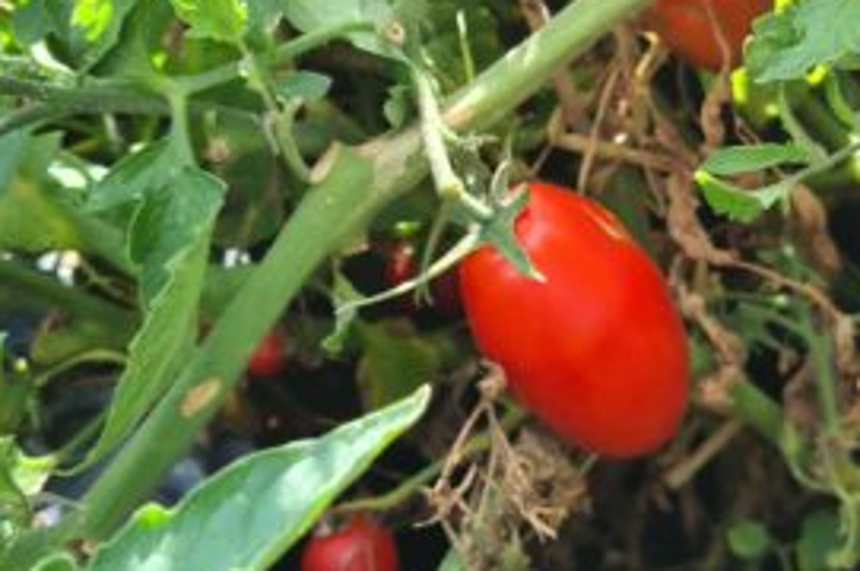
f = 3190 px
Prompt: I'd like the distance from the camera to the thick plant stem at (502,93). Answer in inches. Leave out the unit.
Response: 24.3

